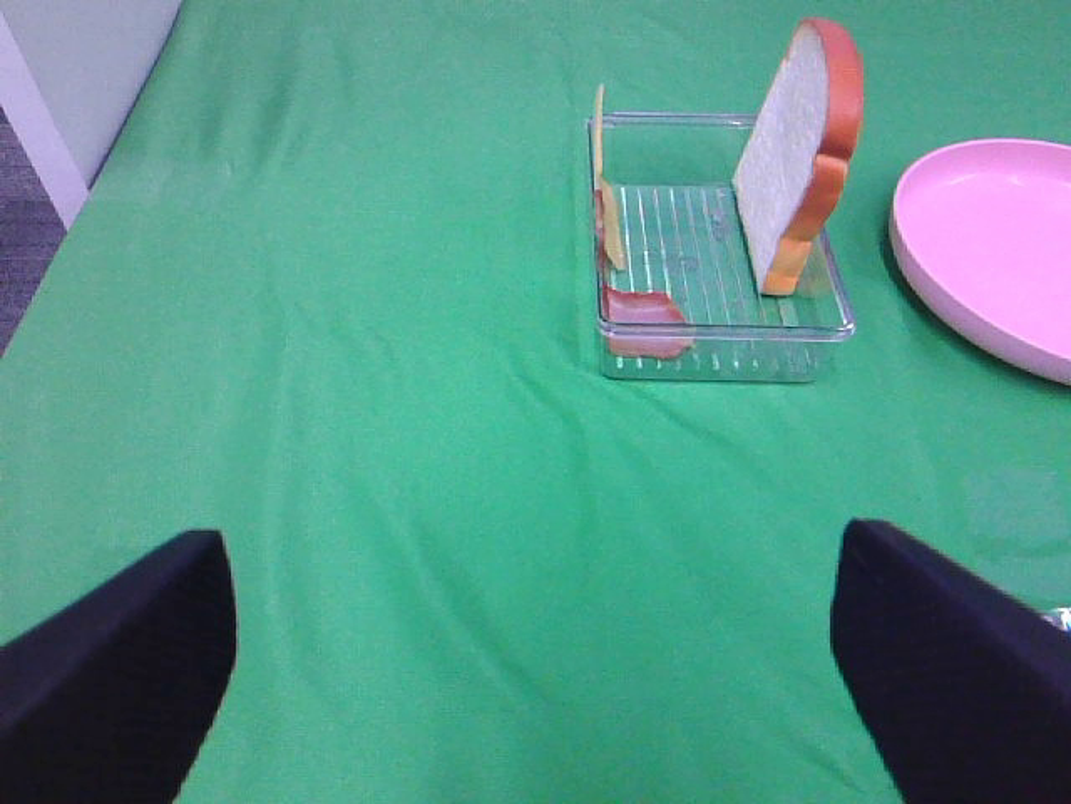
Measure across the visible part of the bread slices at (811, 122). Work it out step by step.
Real size ≈ 14.1 cm
Edge pixels: (753, 270), (848, 32)
Size in the image = √((848 - 753)² + (270 - 32)²) = 256 px
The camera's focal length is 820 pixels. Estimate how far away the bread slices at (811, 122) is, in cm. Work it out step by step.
Distance from the camera = focal length × real size / size in the image = 820 × 14.1 / 256 = 45.2 cm
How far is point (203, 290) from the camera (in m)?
0.50
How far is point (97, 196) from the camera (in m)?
0.55
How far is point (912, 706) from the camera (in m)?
0.10
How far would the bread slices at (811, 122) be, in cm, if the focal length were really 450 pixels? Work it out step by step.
Distance from the camera = focal length × real size / size in the image = 450 × 14.1 / 256 = 24.8 cm
